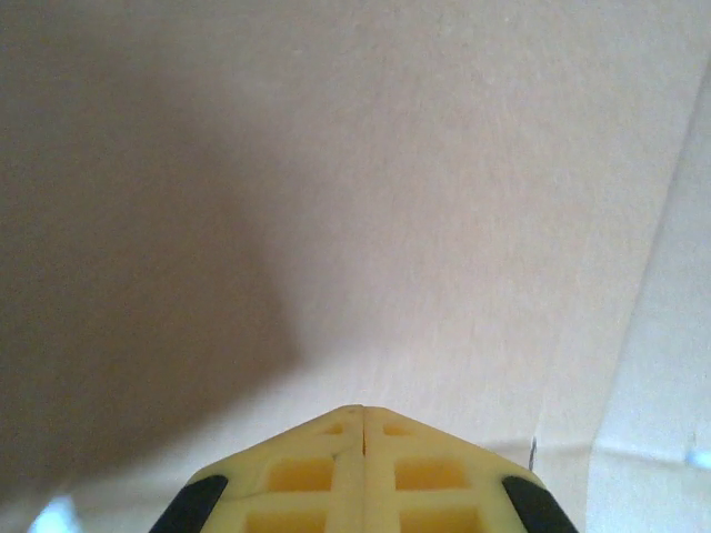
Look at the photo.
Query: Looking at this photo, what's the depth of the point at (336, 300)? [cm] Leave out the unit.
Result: 10.6
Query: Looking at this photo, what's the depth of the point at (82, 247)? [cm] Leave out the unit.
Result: 7.7
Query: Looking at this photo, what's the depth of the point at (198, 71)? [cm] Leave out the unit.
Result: 8.4
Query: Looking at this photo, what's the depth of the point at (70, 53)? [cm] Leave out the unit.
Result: 7.3
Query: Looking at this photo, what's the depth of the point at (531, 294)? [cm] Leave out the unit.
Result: 15.6
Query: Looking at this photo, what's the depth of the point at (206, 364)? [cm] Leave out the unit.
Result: 9.2
